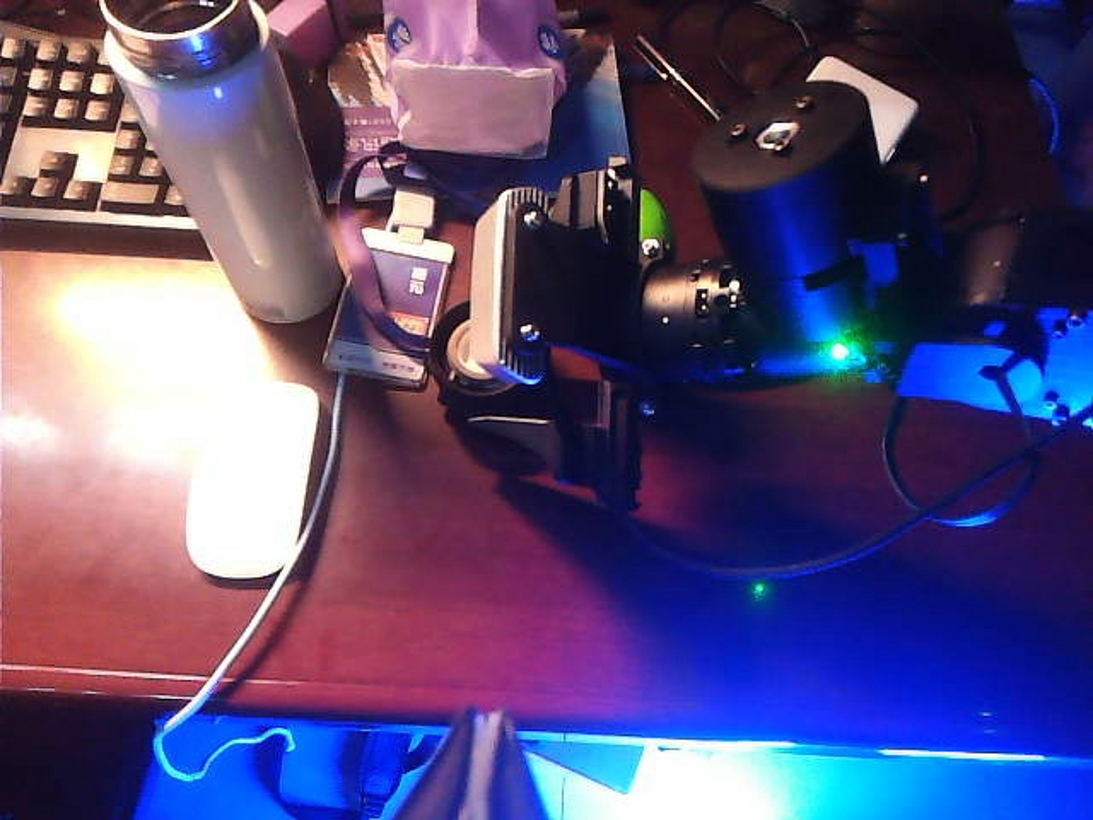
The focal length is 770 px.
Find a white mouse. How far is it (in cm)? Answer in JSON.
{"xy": [248, 486], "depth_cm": 41.6}
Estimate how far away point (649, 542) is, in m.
0.429
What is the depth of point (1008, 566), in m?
0.439
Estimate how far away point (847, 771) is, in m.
1.026
